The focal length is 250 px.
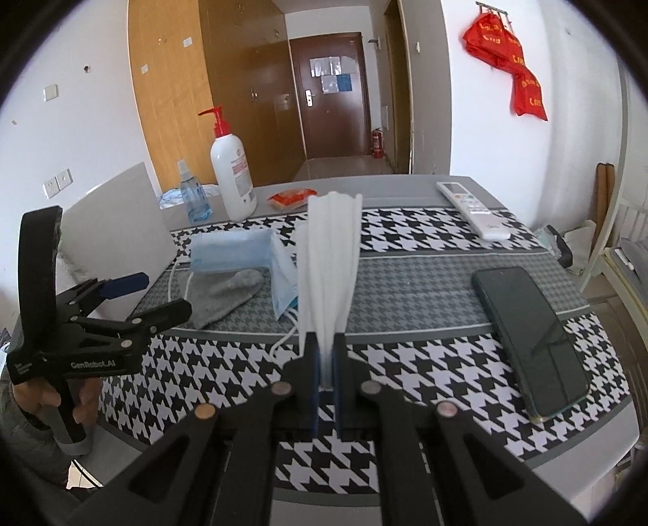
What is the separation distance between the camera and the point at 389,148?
2746mm

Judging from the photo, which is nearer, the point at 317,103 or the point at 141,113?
the point at 141,113

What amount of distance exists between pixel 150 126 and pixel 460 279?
1.832 metres

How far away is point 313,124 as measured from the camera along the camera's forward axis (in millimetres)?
3241

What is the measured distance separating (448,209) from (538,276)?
7.14 inches

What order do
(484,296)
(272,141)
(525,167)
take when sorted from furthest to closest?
1. (272,141)
2. (525,167)
3. (484,296)

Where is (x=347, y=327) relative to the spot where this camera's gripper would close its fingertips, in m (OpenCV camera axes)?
(0.018, 0.008, 0.078)

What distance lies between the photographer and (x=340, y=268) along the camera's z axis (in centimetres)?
13.8

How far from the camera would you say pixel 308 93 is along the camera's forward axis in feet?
9.573

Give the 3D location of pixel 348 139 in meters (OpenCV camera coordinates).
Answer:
(0.375, -2.066, 3.359)

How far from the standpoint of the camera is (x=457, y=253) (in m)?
0.264

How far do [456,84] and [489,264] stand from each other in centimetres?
116.7

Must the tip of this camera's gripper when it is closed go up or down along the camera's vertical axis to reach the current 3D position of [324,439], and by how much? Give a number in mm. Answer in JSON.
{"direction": "down", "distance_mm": 71}

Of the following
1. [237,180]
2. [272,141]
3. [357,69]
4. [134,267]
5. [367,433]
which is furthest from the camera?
[357,69]

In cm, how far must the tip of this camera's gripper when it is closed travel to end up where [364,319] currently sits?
8.9

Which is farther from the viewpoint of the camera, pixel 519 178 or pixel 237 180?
pixel 519 178

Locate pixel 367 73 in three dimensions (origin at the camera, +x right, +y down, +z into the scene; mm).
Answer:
(619, -2890, 2637)

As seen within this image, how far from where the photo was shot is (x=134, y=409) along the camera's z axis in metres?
0.151

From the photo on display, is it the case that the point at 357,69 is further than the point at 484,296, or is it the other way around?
the point at 357,69

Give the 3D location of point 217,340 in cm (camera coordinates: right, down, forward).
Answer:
(-9.9, 6.0, 21.0)

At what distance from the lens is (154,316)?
0.139m

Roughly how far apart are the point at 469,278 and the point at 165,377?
317mm

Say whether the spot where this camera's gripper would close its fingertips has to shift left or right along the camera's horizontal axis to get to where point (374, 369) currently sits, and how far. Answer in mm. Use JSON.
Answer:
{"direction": "right", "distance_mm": 36}

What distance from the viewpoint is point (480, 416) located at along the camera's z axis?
126 millimetres

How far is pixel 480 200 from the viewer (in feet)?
1.221

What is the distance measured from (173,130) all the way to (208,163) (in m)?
0.351

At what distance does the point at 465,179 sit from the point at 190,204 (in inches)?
22.60
